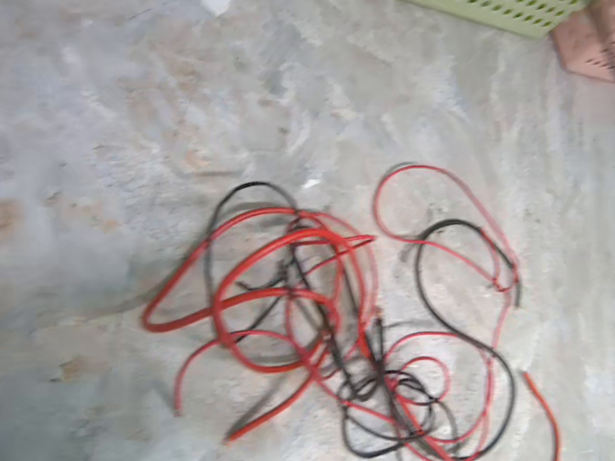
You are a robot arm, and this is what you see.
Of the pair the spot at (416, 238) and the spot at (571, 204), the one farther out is the spot at (571, 204).
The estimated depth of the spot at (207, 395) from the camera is 0.22 m.
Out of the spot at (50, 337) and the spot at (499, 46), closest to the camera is the spot at (50, 337).
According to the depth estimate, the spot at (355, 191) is 0.30 m from the camera.
